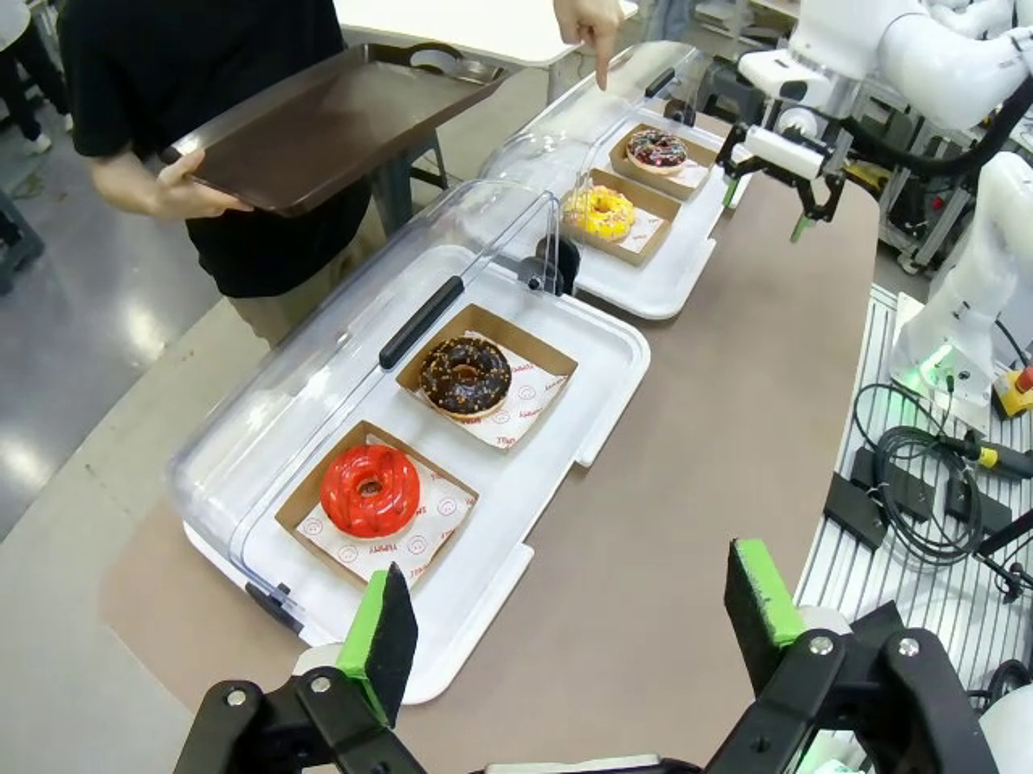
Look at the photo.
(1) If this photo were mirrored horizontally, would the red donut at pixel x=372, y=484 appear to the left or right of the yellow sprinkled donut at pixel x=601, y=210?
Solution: right
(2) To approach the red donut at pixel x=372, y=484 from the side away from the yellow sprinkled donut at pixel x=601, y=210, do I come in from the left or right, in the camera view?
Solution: left
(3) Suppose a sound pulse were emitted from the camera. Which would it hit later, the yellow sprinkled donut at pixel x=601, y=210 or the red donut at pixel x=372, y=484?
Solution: the yellow sprinkled donut
